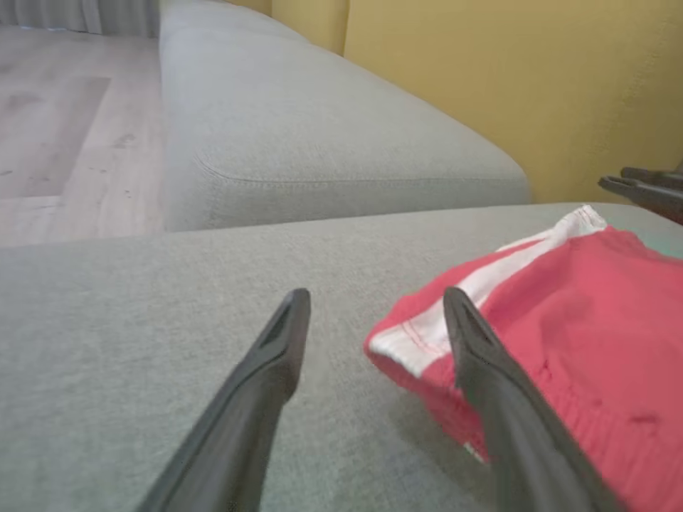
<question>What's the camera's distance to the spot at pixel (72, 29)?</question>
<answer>It's about 2.560m away.</answer>
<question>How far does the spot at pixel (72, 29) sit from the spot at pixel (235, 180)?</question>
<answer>It comes to 3.161m.</answer>
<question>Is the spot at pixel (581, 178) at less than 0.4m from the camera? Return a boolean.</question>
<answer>False</answer>
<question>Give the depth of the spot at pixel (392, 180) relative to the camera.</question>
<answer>Approximately 0.464m.</answer>
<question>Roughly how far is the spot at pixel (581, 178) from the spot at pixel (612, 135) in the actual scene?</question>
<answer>That's roughly 0.079m.</answer>
